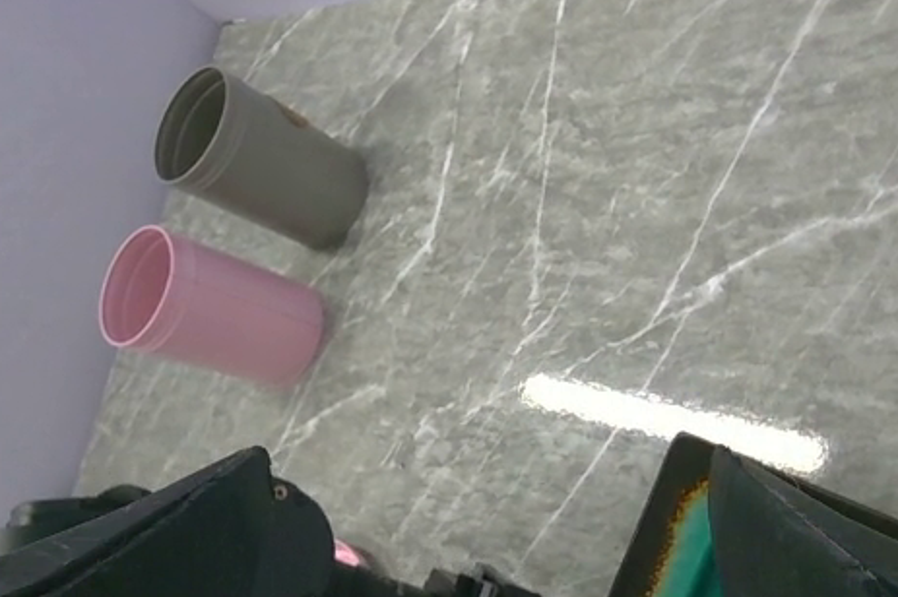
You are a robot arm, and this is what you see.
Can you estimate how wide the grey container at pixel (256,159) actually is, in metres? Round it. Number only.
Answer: 0.10
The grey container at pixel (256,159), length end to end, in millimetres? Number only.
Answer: 187
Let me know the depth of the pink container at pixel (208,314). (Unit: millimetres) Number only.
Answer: 618
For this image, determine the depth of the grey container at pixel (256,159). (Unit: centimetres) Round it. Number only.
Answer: 63
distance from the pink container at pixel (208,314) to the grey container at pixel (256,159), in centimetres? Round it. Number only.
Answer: 14
